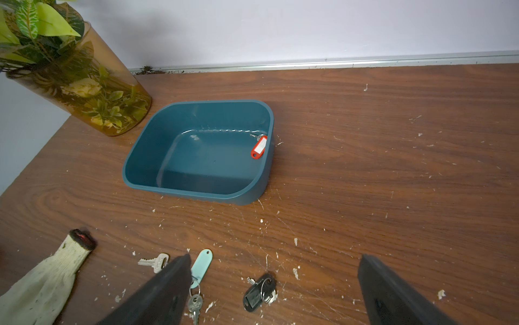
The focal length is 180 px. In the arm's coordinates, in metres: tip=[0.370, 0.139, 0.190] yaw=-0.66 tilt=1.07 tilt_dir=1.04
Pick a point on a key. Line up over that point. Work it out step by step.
Key: at (159, 262)
Spot straight below the gripper: (296, 283)
Offset right in the image ≈ -0.215 m
Offset up in the image ≈ 0.026 m
Image right, in the arm's axes = (cos(yaw), sin(yaw)) = (cos(-0.66), sin(-0.66)) = (0.790, -0.613)
Image up, in the arm's axes = (-sin(yaw), cos(yaw)) = (0.613, 0.790)
Move = offset right * image right + offset up * image up = -0.215 * (0.790, -0.613) + 0.026 * (0.613, 0.790) = (-0.154, 0.152) m
Target = tip + move = (0.370, 0.139) + (-0.154, 0.152) = (0.216, 0.291) m
Distance to move = sqrt((-0.154)^2 + 0.152^2) = 0.216 m
Lined up before the move (within 0.02 m)? 0.216 >= 0.02, so no
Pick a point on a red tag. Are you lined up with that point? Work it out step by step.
Red tag: at (256, 152)
Spot straight below the gripper: (296, 283)
Offset right in the image ≈ -0.055 m
Offset up in the image ≈ 0.192 m
Image right, in the arm's axes = (cos(yaw), sin(yaw)) = (cos(-0.66), sin(-0.66)) = (0.790, -0.613)
Image up, in the arm's axes = (-sin(yaw), cos(yaw)) = (0.613, 0.790)
Move = offset right * image right + offset up * image up = -0.055 * (0.790, -0.613) + 0.192 * (0.613, 0.790) = (0.074, 0.185) m
Target = tip + move = (0.370, 0.139) + (0.074, 0.185) = (0.444, 0.324) m
Distance to move = sqrt(0.074^2 + 0.185^2) = 0.199 m
Lined up (within 0.02 m)? 0.199 >= 0.02, so no
